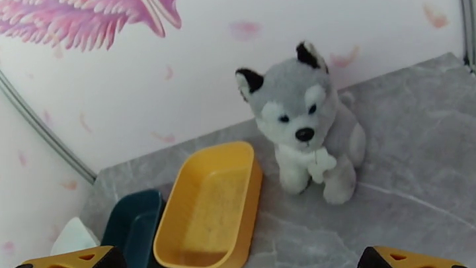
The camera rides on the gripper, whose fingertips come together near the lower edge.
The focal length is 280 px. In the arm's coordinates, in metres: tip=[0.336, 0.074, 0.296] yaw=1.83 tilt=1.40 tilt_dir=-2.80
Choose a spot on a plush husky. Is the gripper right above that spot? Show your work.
Plush husky: pixel (309, 124)
Going straight down, the gripper lands: below the image
Gap right in the image ≈ 0.025 m
Gap up in the image ≈ 0.204 m
Image right, in the arm's axes = (cos(yaw), sin(yaw)) = (cos(1.83), sin(1.83)) = (-0.256, 0.967)
Image up, in the arm's axes = (-sin(yaw), cos(yaw)) = (-0.967, -0.256)
Move = gap right × image right + gap up × image up = 0.025 × (-0.256, 0.967) + 0.204 × (-0.967, -0.256) = (-0.204, -0.028) m
Goal = tip + move = (0.336, 0.074) + (-0.204, -0.028) = (0.132, 0.046) m
Distance to move = √((-0.204)² + (-0.028)²) = 0.206 m
Lined up (within 0.02 m)? 0.206 ≥ 0.02, so no
